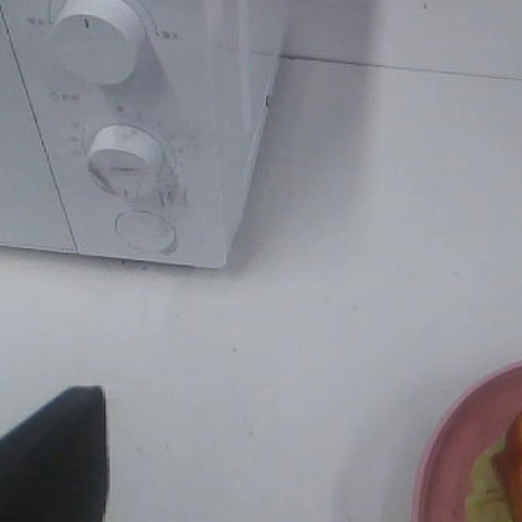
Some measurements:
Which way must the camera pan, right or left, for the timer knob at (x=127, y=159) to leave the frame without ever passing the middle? right
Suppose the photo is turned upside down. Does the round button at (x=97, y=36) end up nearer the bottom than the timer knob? yes
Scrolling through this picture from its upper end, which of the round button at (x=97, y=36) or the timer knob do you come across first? the round button
